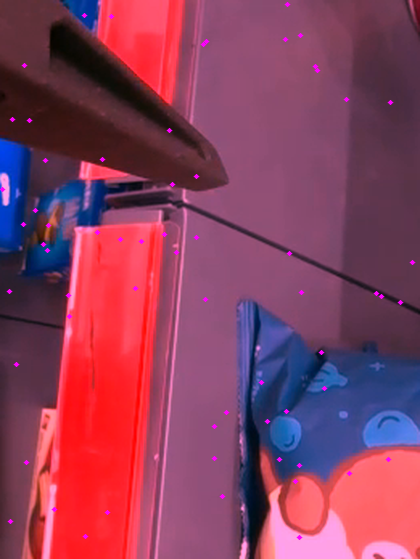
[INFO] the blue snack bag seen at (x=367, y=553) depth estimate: 19 cm.
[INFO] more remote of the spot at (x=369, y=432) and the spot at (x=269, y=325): The spot at (x=269, y=325).
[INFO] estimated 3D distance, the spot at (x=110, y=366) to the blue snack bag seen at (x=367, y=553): 13 cm.
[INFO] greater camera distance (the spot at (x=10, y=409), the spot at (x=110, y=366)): The spot at (x=10, y=409).
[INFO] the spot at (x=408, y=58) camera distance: 41 cm.
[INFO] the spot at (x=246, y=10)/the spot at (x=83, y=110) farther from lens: The spot at (x=246, y=10).
